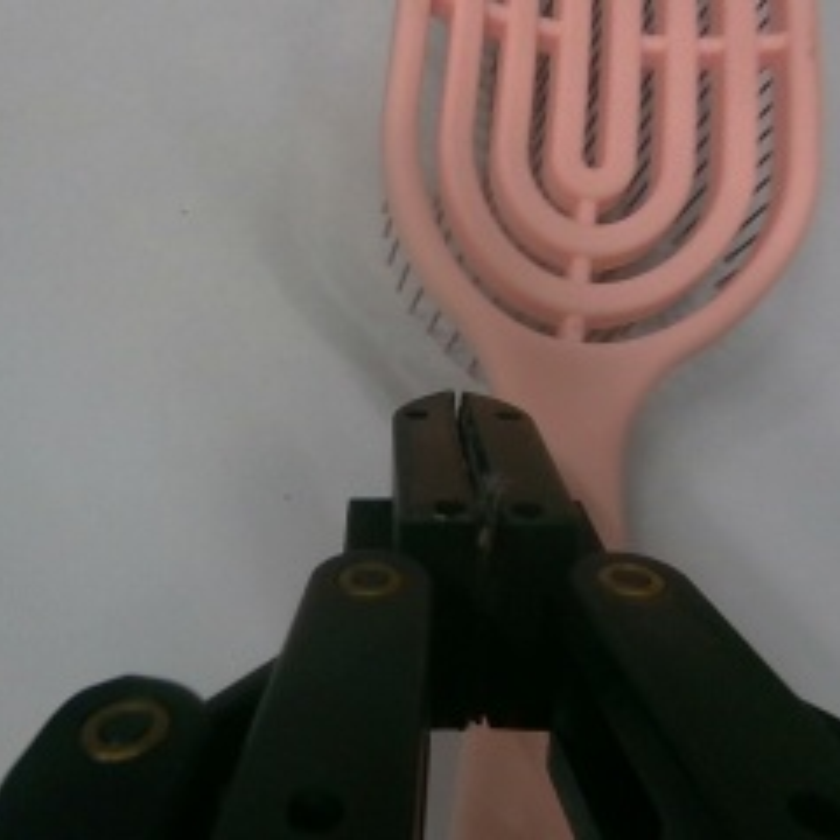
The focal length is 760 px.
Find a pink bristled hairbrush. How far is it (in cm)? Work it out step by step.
Position in the image: (600, 138)
Edge pixels: (404, 274), (778, 274)
Size in the image = 778 − 404 = 374 px
Physical size ≈ 6.2 cm
Distance from the camera = focal length × physical size / size in the image = 760 × 6.2 / 374 = 12.6 cm
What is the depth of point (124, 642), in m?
0.135
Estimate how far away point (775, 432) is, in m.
0.149
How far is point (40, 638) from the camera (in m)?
0.135
